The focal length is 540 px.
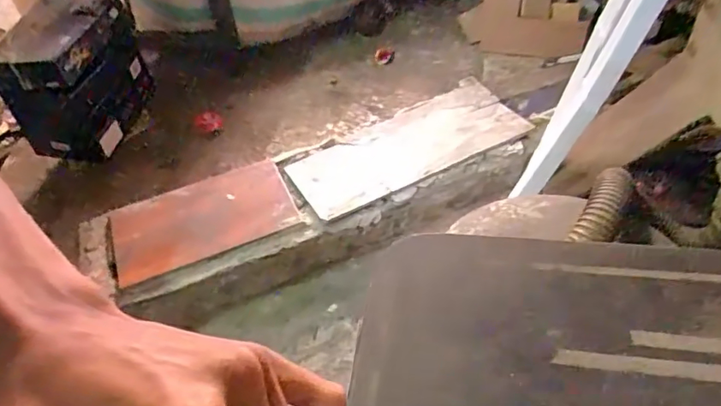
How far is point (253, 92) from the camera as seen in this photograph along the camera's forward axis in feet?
5.412

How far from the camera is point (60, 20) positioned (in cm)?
146.3

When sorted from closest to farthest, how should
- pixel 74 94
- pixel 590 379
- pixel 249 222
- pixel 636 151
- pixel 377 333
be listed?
pixel 590 379 < pixel 377 333 < pixel 636 151 < pixel 249 222 < pixel 74 94

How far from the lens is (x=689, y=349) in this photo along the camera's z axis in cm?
25.2

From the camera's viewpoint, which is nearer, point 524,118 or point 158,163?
point 524,118

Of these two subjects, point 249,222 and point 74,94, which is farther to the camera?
point 74,94

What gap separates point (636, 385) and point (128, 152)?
159.8cm

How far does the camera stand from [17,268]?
209mm

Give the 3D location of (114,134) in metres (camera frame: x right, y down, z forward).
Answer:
(-0.725, -0.203, 1.581)

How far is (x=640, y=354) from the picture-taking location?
0.253 metres

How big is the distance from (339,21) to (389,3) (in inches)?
7.12

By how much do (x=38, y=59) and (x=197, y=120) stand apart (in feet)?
1.444

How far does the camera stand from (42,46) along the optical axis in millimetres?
1444

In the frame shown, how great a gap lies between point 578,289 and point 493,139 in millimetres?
1070

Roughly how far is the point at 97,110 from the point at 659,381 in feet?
5.250

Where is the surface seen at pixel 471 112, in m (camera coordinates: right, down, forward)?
(0.285, -0.232, 1.381)

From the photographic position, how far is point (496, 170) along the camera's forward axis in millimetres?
1309

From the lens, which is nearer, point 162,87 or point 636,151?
point 636,151

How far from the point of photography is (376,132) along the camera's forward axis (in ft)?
4.525

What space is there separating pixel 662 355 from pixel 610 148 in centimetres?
99.2

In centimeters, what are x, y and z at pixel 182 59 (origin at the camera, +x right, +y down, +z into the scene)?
(-57.4, -46.4, 173.6)

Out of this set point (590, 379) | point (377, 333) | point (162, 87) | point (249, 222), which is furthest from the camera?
point (162, 87)

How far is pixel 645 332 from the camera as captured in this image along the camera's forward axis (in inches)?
10.22
